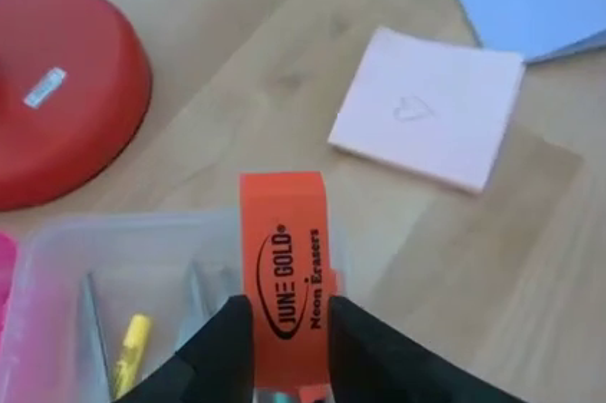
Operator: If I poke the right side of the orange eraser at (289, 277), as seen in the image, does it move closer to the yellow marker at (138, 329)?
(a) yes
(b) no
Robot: a
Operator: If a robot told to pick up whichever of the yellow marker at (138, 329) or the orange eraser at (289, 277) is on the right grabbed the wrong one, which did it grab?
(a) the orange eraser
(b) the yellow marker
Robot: b
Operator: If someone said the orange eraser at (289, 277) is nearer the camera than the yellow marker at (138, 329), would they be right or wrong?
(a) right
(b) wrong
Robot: a
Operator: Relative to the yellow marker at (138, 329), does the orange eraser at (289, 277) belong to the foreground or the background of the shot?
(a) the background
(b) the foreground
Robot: b
